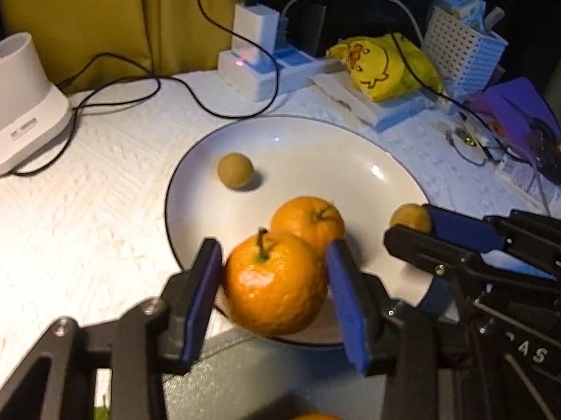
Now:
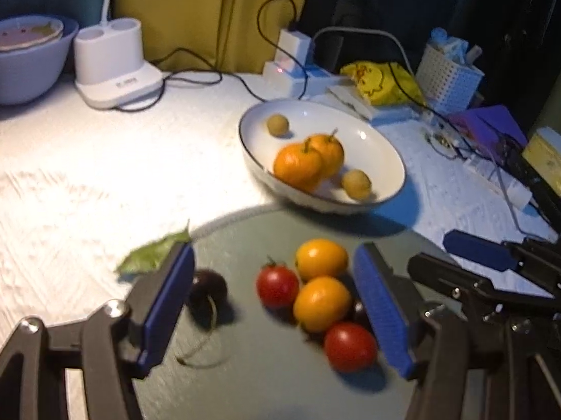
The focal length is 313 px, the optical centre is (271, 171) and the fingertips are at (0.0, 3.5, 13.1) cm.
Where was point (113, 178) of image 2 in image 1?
[8, 308]
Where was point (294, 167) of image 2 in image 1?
[261, 295]
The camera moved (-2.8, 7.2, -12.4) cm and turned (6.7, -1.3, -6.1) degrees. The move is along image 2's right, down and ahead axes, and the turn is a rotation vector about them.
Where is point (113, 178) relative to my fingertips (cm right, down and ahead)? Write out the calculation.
In image 1: (8, 308)
Lens distortion: too large to triangulate
Estimated depth ≈ 24.1 cm
Right of the camera ≈ -13.4 cm
Down from the camera ≈ 0.6 cm
From the fingertips = (right, down, depth) - fingertips = (-13.4, 0.6, 24.1) - (0.0, 3.5, 13.1) = (-13.4, -2.9, 11.0) cm
Is that point where the fingertips would close? no
